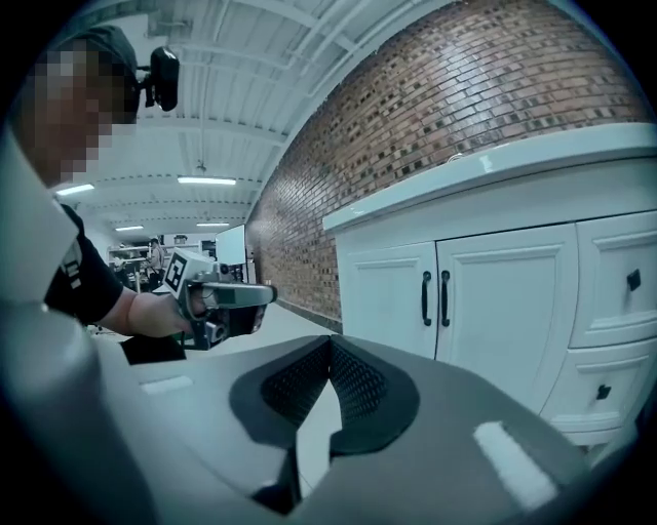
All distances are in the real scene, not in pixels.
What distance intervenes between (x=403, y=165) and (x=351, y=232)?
2.022ft

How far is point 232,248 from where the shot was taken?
3142 mm

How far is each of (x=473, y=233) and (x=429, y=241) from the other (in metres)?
0.098

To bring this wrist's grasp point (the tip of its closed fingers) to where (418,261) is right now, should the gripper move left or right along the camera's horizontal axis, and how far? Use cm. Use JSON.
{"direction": "right", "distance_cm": 21.6}

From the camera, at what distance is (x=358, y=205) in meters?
0.427

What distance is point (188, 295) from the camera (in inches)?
6.61

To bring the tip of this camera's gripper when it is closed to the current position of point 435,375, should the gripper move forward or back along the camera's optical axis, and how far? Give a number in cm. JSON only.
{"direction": "back", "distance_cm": 5.7}

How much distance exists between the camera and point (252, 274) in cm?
342.2

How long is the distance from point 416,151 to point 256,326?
102.7 cm

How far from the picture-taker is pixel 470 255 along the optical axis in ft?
0.803

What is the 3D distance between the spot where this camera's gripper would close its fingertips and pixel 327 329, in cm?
152.6

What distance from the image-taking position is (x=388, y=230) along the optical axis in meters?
0.406

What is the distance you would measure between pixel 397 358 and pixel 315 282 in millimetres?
1561

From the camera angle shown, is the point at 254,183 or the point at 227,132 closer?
the point at 227,132

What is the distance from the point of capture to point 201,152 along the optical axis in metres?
1.932

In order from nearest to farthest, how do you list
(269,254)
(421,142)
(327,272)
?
(421,142), (327,272), (269,254)

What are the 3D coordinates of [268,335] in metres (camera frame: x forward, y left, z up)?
(1.571, 0.696, -0.846)

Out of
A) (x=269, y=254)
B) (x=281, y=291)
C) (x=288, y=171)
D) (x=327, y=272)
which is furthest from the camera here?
(x=269, y=254)

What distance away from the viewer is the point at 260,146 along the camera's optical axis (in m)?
2.216

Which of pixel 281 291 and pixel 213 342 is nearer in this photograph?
pixel 213 342

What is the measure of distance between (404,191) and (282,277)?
88.99 inches

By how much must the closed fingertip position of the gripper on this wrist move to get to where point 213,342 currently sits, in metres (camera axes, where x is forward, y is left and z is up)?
(0.086, 0.177, -0.077)

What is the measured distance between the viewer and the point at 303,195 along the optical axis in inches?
66.57

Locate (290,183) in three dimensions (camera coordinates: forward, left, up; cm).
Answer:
(195.7, 55.5, 105.7)

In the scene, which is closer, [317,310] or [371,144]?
[371,144]

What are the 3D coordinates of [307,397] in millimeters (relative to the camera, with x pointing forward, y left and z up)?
(75, 14, -82)

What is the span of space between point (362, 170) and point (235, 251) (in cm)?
317.1
